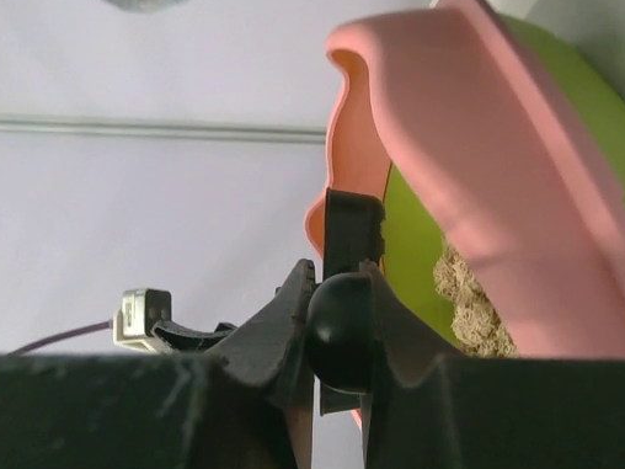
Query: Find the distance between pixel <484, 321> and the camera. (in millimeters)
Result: Approximately 360 mm.
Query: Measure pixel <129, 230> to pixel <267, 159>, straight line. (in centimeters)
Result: Around 29.8 cm.
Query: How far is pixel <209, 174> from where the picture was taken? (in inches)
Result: It's about 38.0 in away.
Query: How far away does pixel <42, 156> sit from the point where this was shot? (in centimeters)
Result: Maybe 93.8 cm.
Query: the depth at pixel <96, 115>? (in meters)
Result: It's about 0.930 m away.
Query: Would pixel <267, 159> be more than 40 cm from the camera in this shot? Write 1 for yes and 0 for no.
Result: 1
